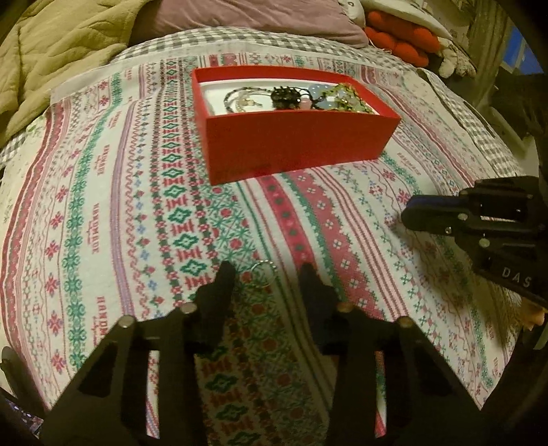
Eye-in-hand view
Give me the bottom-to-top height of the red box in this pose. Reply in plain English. The red box stands 0.050 m high.
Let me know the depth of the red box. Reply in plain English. The camera sees the red box at a depth of 0.127 m.
